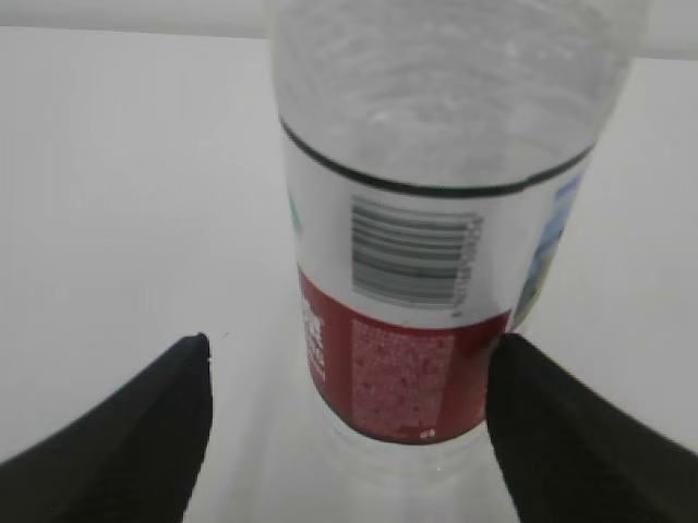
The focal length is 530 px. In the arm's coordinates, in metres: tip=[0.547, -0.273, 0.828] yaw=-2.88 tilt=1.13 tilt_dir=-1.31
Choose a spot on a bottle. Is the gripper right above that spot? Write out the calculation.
Bottle: pixel (434, 267)
Spot straight below the gripper: (346, 353)
Error right in the picture ≈ 0.016 m
Error up in the picture ≈ 0.000 m
Picture right, in the arm's axes = (cos(yaw), sin(yaw)) = (cos(-2.88), sin(-2.88)) = (-0.966, -0.259)
Picture up, in the arm's axes = (-sin(yaw), cos(yaw)) = (0.259, -0.966)
Move = error right × picture right + error up × picture up = 0.016 × (-0.966, -0.259) + 0.000 × (0.259, -0.966) = (-0.015, -0.004) m
Target = tip + move = (0.547, -0.273) + (-0.015, -0.004) = (0.532, -0.277) m
Length of the move = √((-0.015)² + (-0.004)²) = 0.016 m
Lined up (within 0.02 m)? 0.016 < 0.02, so yes
